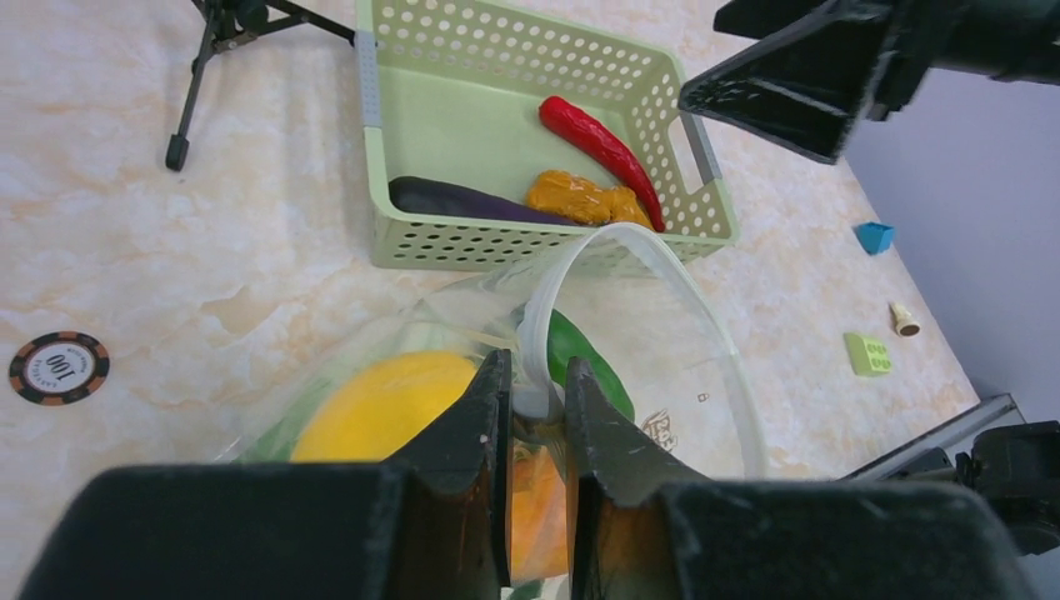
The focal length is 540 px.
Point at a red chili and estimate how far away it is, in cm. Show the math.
Position in the image: (564, 118)
Edges: (546, 99), (659, 205)
Size in the image = √((659 − 546)² + (205 − 99)²) = 155 px
Real size ≈ 14.3 cm
Depth = focal length × real size / size in the image = 540 × 14.3 / 155 = 49.8 cm
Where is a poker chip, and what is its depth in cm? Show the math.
Position in the image: (60, 365)
Edges: (59, 331), (59, 405)
Size in the image = 405 − 331 = 74 px
Real size ≈ 3.9 cm
Depth = focal length × real size / size in the image = 540 × 3.9 / 74 = 28.5 cm
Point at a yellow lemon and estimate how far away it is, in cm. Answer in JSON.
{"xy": [388, 403], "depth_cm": 18.4}
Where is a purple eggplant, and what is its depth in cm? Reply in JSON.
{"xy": [421, 196], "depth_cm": 36.7}
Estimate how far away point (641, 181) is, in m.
0.509
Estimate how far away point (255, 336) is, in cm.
32.9
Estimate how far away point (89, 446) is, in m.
0.272
